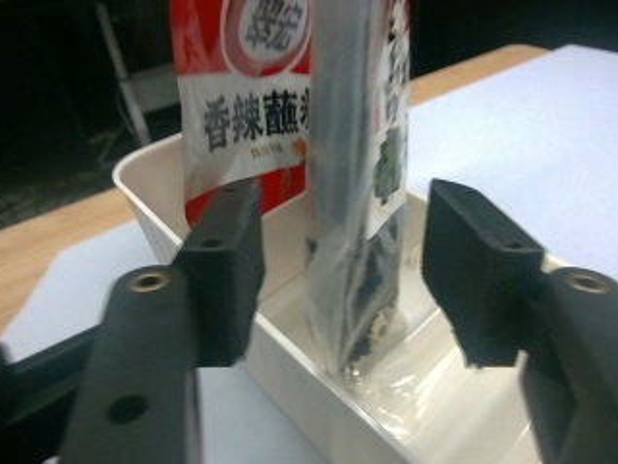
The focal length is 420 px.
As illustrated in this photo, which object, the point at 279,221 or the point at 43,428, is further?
the point at 279,221

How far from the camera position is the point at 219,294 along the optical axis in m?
0.078

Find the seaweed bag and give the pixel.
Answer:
(358,184)

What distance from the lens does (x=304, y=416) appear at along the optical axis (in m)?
0.171

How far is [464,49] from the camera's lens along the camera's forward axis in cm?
129.9

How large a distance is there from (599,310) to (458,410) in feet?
0.509

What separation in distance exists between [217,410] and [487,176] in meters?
0.286

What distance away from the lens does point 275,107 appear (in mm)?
250

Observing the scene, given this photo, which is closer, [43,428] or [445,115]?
[43,428]

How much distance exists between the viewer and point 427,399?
20.6 cm

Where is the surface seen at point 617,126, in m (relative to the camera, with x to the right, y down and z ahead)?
(0.314, -0.107, 0.416)

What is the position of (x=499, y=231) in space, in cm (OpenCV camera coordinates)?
(3.8, 0.0, 8.2)

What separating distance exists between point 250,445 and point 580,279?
0.560ft

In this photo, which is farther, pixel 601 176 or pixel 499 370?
pixel 601 176

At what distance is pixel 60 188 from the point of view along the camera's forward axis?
1582mm

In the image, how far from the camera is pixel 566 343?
0.209ft

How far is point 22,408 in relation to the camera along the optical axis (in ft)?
0.203

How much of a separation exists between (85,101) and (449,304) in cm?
179.2
